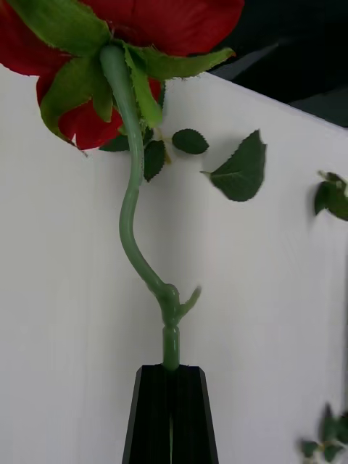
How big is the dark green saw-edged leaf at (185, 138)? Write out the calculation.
Real span ≈ 4.0 cm
Edge pixels: (174, 133), (206, 149)
Span in the image = sqrt((206 - 174)^2 + (149 - 133)^2) = 36 px
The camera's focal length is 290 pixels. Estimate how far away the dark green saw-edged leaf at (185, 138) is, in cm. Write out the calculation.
Depth = focal length * real span / span in the image = 290 * 4.0 / 36 = 32.2 cm
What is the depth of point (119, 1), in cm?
8.3
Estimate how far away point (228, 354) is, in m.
0.349
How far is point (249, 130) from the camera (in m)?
0.367
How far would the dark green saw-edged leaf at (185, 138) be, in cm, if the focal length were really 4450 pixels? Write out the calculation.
Depth = focal length * real span / span in the image = 4450 * 4.0 / 36 = 494.4 cm
